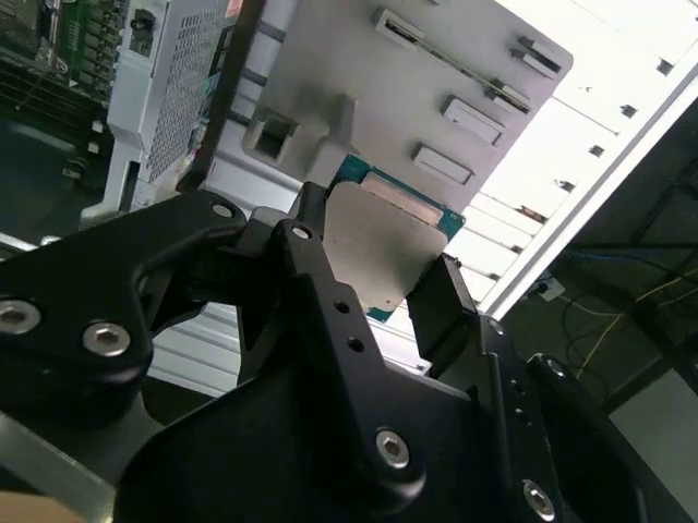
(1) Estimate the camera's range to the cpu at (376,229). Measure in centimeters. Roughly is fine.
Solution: About 14 cm.
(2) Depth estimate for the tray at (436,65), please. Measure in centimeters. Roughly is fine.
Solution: Its depth is about 36 cm.
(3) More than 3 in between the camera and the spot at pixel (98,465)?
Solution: Nope.
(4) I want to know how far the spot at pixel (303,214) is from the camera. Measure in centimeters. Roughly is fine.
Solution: I'd say 13 cm.
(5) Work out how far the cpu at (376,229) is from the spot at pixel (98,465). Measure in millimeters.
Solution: Around 105 mm, point to point.
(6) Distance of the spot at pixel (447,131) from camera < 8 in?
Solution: Nope.
